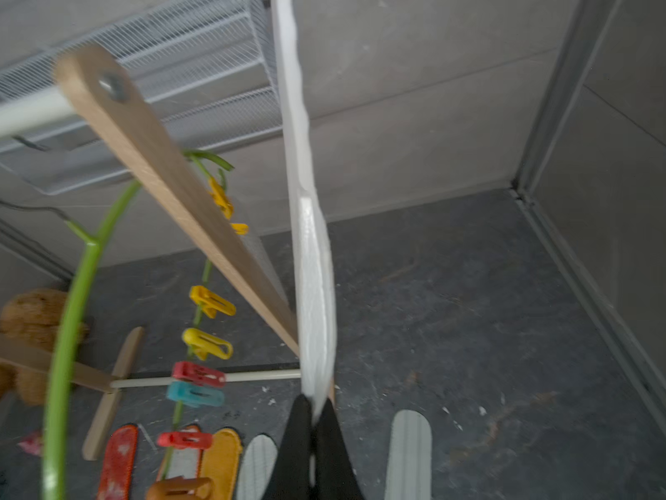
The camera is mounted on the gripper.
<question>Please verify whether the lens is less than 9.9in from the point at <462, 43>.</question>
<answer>no</answer>
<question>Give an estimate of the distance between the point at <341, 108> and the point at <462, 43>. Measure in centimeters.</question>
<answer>Around 19.6cm, point to point.</answer>
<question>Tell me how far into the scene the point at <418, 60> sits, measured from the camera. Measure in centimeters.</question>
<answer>It's roughly 44.1cm from the lens.</answer>
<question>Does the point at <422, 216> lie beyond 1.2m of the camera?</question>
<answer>no</answer>
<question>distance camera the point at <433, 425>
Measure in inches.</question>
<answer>Maybe 16.2in.</answer>
